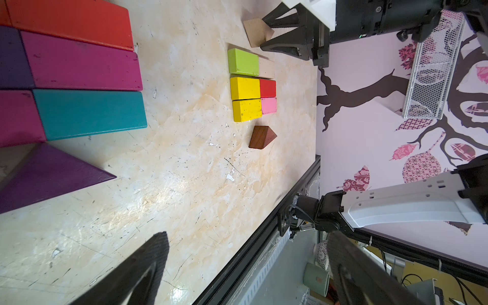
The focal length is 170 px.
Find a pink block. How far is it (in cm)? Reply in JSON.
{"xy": [68, 64], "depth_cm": 10.8}
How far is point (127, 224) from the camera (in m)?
0.16
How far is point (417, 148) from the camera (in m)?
0.57
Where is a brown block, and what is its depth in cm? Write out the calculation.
Location: (263, 136)
Edges: (260, 149), (266, 126)
Size in the image = sqrt((266 - 260)**2 + (149 - 126)**2) = 24 px
True size ~ 4.0 cm
Depth = focal length * true size / size in the image = 170 * 4.0 / 24 = 28.3 cm
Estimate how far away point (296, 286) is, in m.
0.62
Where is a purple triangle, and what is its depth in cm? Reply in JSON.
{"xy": [51, 173], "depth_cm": 9.7}
